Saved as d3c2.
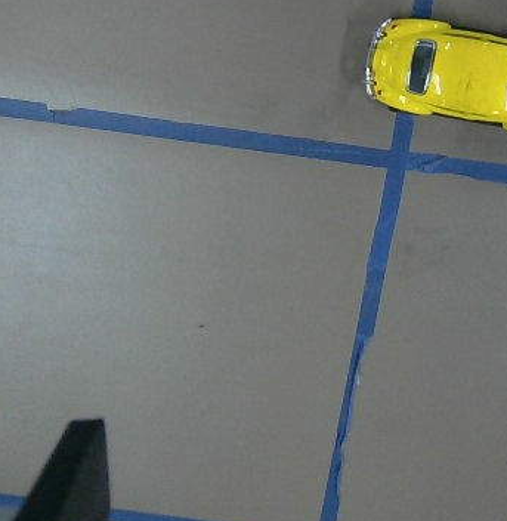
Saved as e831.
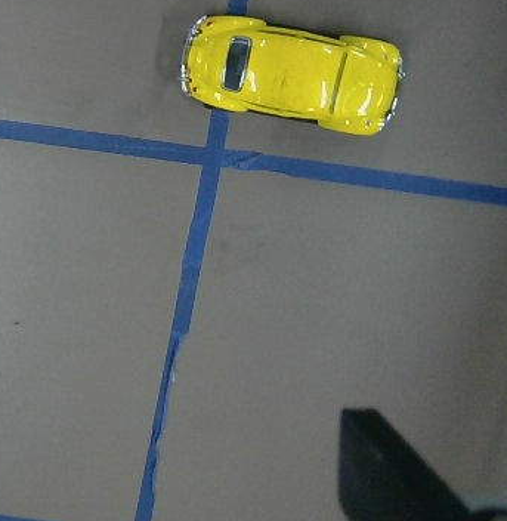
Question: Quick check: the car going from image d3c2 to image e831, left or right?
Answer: left

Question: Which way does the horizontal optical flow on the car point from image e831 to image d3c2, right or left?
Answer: right

